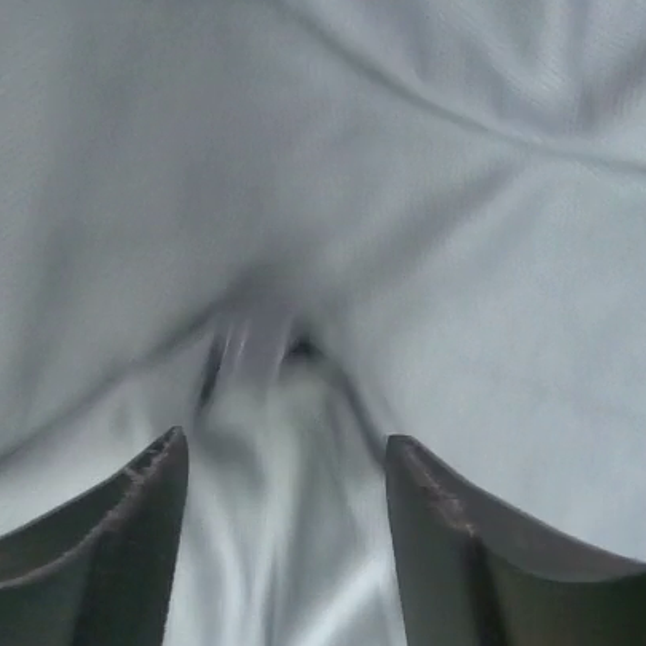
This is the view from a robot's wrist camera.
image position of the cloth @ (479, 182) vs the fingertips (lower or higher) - Higher.
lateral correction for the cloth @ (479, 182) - Right 5.0 centimetres.
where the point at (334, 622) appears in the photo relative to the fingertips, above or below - Below.
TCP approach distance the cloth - 6.2 centimetres.
